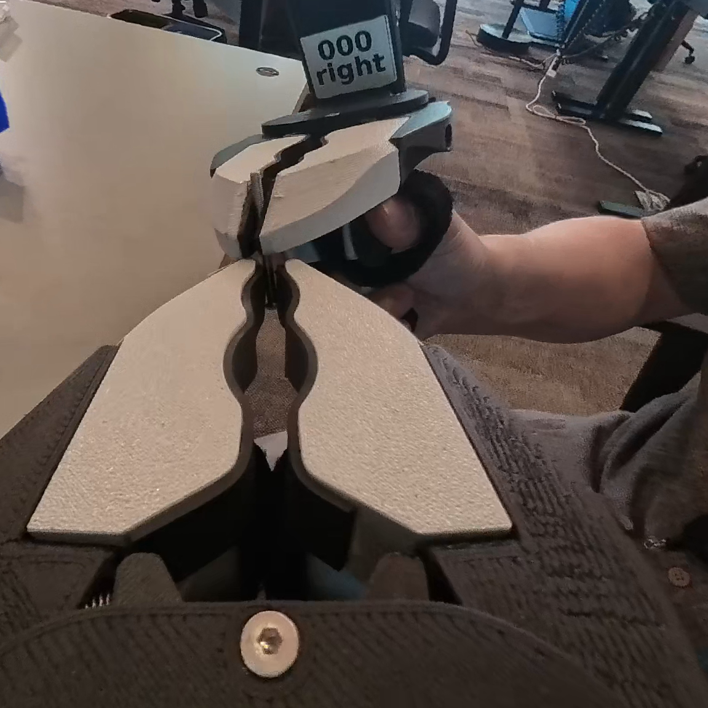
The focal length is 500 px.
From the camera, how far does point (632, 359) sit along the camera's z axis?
163.4 cm

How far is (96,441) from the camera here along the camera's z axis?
7.2cm

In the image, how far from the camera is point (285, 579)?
0.885ft

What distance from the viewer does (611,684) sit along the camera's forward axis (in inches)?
2.30

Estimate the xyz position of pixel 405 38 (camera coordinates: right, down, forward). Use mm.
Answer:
(180, -1184, 1780)

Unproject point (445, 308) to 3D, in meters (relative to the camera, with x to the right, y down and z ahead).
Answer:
(0.043, -0.025, 0.259)

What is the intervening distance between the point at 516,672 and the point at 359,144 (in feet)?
0.44

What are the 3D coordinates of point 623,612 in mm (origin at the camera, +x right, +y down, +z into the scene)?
(29, 28, 65)

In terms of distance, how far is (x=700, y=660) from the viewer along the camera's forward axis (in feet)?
0.98

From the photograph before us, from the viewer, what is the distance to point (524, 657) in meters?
0.06

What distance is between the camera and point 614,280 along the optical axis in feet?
1.12

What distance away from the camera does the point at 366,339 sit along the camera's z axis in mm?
98

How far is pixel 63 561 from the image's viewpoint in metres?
0.06

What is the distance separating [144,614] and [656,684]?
5.2 cm
